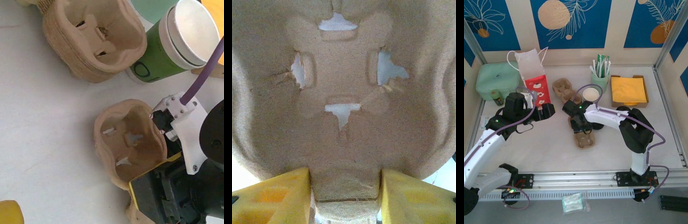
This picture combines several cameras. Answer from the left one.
gripper-frame offset to the open cups at (x=186, y=35) ... 4.8 cm right; 2.8 cm up; 25.8 cm forward.
